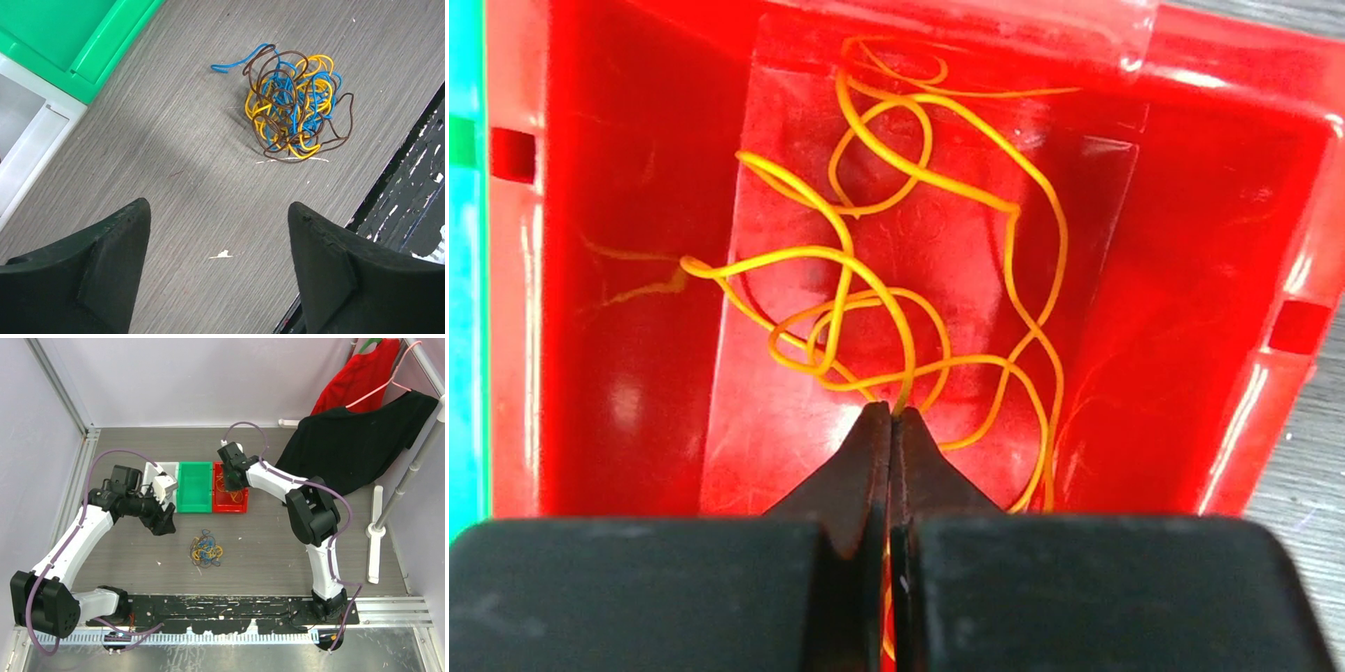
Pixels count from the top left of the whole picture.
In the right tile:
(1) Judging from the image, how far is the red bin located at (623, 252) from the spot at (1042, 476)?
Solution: 0.122 m
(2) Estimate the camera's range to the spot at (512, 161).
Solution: 0.083 m
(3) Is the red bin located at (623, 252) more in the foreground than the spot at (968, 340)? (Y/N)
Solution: Y
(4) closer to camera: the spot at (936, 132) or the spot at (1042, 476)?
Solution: The spot at (936, 132)
